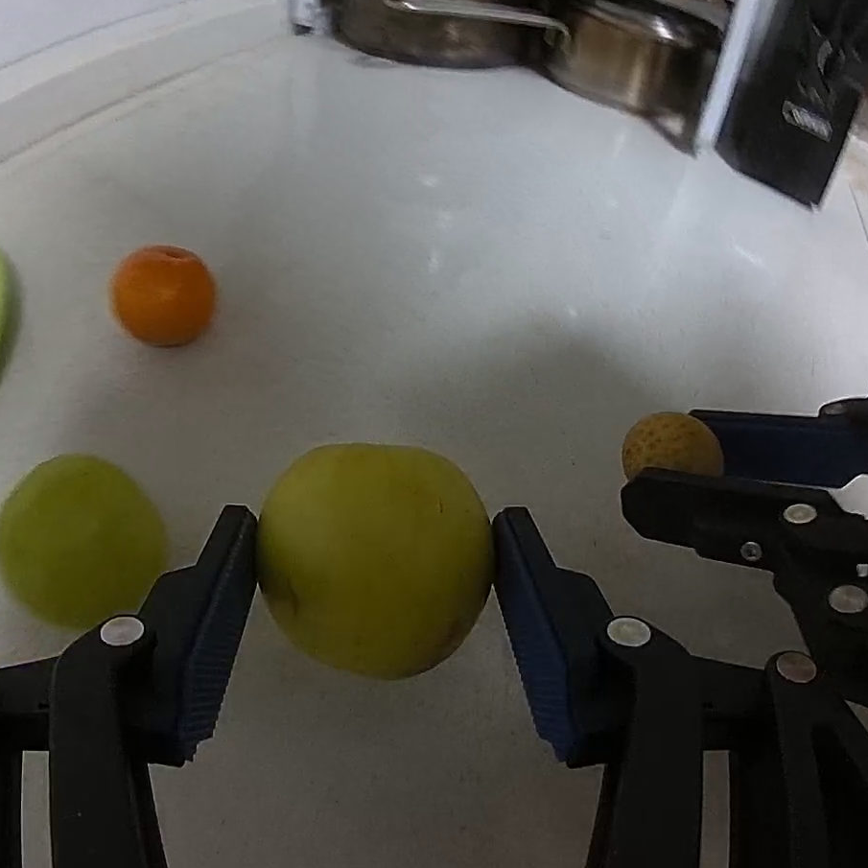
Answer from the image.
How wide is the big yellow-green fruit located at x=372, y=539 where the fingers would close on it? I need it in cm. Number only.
4.5
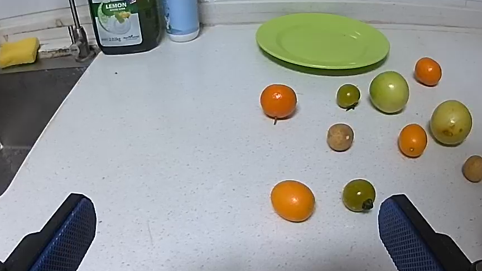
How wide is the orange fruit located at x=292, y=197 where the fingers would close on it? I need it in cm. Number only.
3.7
